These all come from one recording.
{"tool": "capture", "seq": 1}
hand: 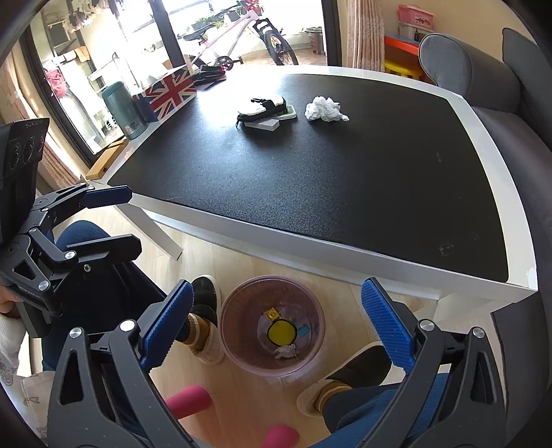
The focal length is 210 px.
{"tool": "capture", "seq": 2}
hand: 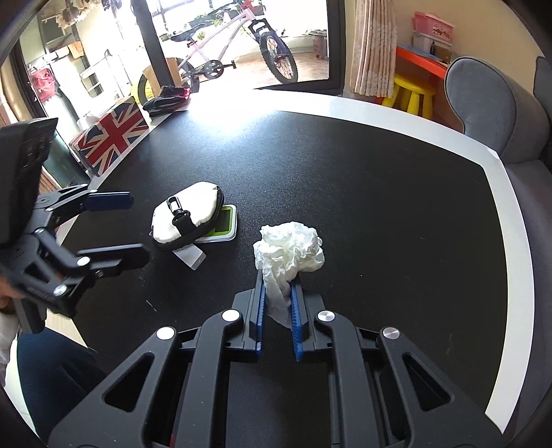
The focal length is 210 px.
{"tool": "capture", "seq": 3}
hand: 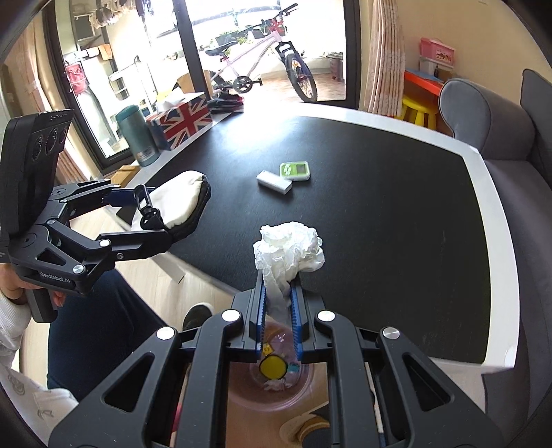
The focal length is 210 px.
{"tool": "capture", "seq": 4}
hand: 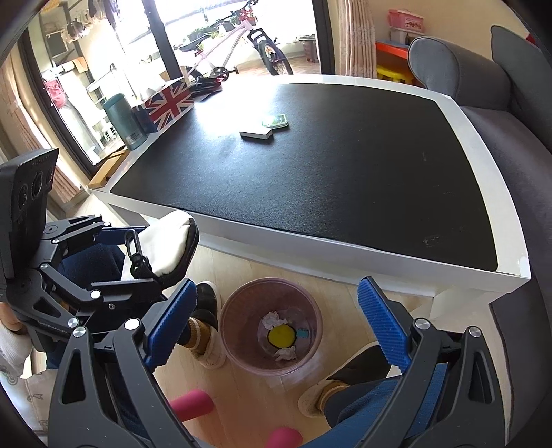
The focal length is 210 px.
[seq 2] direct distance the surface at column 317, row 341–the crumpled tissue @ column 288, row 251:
0.051 m
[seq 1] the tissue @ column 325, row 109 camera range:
0.270 m
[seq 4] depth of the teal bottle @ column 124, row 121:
0.380 m
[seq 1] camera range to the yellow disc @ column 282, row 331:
0.525 m
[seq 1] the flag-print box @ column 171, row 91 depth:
0.428 m
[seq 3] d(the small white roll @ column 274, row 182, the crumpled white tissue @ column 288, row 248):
0.219 m
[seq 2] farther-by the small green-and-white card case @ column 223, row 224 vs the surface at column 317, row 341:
0.134 m
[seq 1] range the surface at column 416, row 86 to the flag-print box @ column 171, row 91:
0.625 m
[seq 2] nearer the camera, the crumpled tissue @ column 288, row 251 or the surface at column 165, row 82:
The crumpled tissue @ column 288, row 251
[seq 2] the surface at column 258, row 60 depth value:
2.020 m
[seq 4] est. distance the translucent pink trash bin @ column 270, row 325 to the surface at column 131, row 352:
0.559 m
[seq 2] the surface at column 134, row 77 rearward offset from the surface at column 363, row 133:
1.588 m
